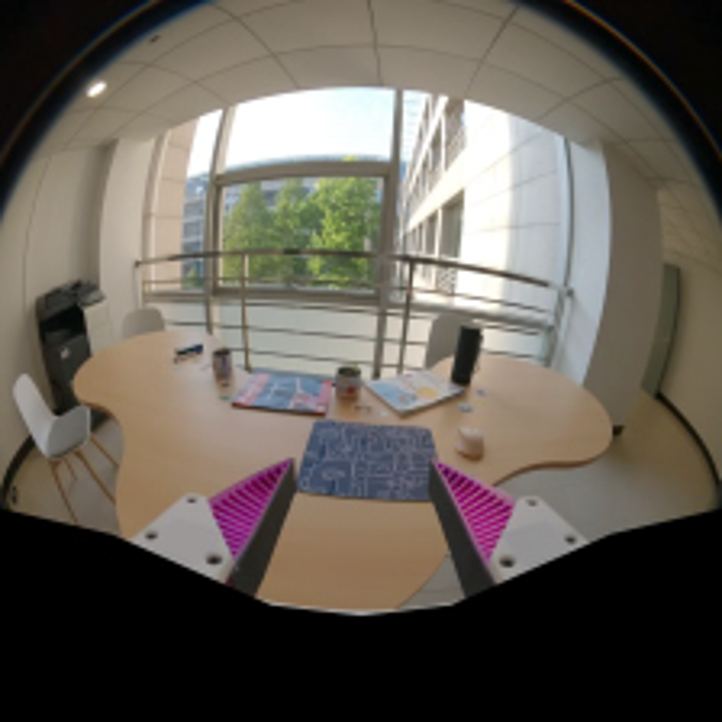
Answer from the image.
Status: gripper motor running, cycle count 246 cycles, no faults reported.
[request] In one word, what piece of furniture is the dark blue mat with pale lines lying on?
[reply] Table
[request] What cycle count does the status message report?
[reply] The status message reports a count of 246 cycles.
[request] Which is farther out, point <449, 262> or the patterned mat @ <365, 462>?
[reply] point <449, 262>
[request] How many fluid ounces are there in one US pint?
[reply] 16 fluid ounces
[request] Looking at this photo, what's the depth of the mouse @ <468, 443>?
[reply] 2.0 ft
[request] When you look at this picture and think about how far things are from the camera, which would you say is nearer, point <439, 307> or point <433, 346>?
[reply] point <433, 346>
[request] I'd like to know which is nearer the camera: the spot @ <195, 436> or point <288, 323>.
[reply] the spot @ <195, 436>
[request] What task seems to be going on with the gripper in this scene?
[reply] The gripper seems to be held over a table of small items, perhaps about to pick up or move one, though the exact task isn't clear.
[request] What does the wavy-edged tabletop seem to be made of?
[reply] It seems to be made of light-coloured wood or a wood-look laminate.
